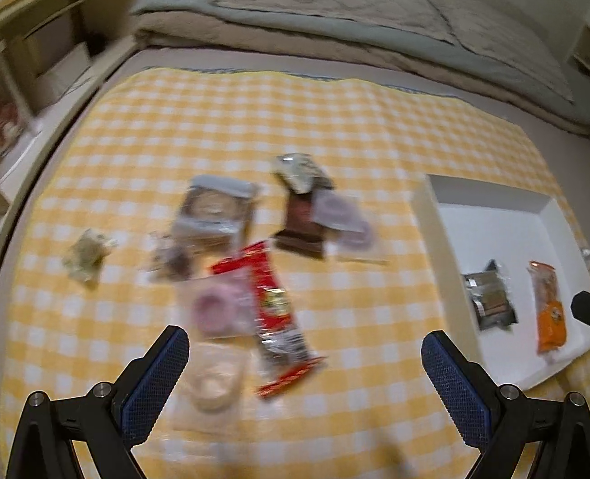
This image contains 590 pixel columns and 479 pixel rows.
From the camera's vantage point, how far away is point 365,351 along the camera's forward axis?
0.279 meters

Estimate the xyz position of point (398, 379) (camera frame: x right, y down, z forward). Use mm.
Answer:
(109, 148, 265)

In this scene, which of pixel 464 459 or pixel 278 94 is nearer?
pixel 464 459

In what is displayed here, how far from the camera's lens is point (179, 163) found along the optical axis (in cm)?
36.9

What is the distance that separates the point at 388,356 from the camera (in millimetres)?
278

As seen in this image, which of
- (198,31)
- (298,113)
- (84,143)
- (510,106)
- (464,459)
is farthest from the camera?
(510,106)

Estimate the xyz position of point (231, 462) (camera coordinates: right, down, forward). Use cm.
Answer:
(-5.9, 20.0, 19.8)

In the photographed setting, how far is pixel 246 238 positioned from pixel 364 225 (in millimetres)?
149

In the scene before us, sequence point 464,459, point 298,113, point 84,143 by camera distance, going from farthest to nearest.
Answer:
point 298,113, point 84,143, point 464,459

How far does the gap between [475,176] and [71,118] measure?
2.572 ft

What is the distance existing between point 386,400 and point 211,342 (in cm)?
18.5

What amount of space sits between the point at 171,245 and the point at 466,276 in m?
0.344

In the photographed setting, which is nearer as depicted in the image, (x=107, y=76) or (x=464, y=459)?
(x=464, y=459)

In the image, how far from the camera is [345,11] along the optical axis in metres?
0.597

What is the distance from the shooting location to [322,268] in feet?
1.062

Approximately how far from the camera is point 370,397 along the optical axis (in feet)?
0.828

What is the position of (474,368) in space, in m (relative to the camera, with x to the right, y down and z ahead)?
(0.057, 0.041, 0.072)

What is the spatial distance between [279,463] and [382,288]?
0.221m

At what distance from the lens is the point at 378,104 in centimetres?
51.0

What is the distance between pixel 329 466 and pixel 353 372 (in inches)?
4.01

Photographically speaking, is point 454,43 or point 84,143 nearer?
point 84,143

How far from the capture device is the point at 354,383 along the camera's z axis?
0.851 feet

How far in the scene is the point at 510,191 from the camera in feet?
1.267
